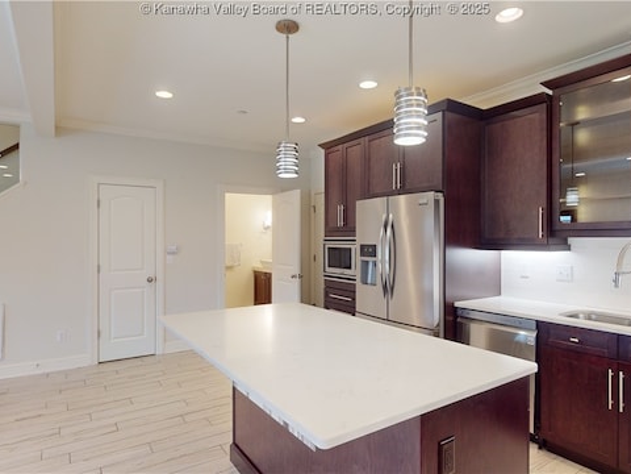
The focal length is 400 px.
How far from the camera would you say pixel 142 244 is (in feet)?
15.8

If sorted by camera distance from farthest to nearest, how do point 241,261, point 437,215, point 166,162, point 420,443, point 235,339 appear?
point 241,261 → point 166,162 → point 437,215 → point 235,339 → point 420,443

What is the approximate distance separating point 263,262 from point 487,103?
4.82m

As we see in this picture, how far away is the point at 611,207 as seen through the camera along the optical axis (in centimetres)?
256

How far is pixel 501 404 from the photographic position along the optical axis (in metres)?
1.56

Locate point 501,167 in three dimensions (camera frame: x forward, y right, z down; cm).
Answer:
(311, 143, -53)

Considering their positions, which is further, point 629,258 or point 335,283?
point 335,283

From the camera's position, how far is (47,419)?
10.4 ft

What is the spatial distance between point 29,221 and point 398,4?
13.5 ft

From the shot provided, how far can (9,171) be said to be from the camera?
13.6ft

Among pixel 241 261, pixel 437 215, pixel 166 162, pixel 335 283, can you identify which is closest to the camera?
pixel 437 215

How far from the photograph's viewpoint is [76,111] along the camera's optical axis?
405 cm

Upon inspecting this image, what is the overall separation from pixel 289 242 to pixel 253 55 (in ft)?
8.99

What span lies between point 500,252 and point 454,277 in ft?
2.08

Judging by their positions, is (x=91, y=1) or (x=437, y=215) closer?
(x=91, y=1)

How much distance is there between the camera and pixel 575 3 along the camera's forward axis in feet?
7.28

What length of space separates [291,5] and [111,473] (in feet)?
9.60

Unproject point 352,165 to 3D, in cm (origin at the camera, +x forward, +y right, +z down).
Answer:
(403, 37, -71)

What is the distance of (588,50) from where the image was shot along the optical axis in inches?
109

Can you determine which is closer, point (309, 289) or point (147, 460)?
point (147, 460)

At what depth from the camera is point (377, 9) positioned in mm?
2279

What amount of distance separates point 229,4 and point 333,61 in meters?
0.91

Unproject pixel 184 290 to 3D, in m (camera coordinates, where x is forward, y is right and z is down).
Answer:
(5.08, -1.64, 0.67)
